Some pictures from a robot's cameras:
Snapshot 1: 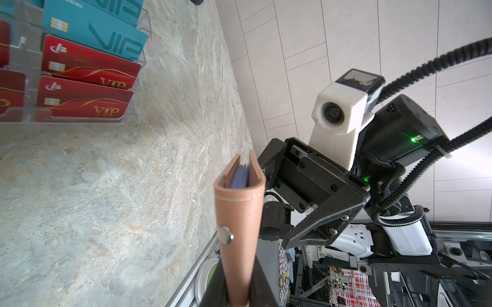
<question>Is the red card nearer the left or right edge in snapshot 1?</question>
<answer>Left</answer>
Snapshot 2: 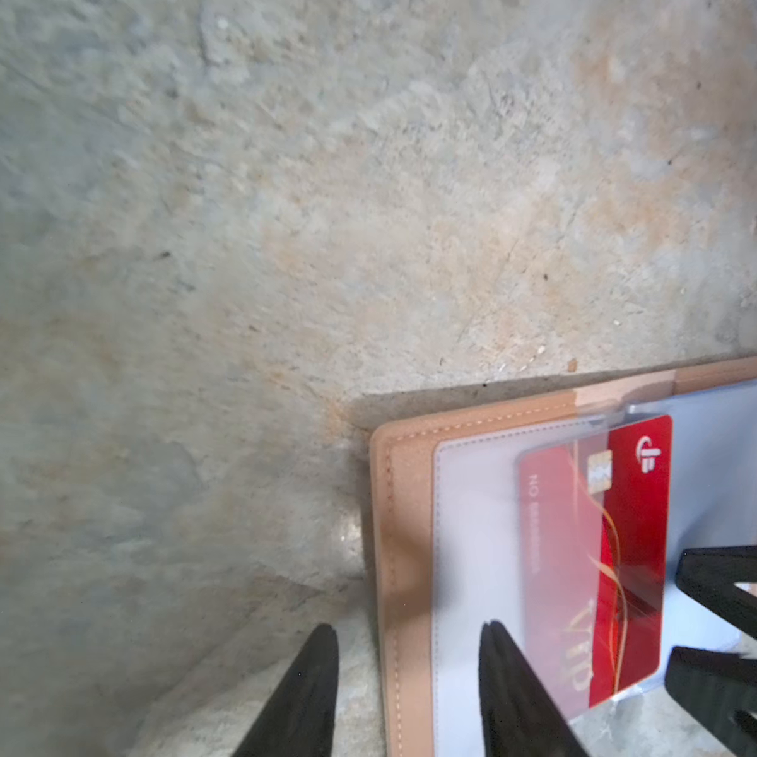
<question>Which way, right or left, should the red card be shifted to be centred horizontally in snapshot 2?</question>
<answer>Left</answer>
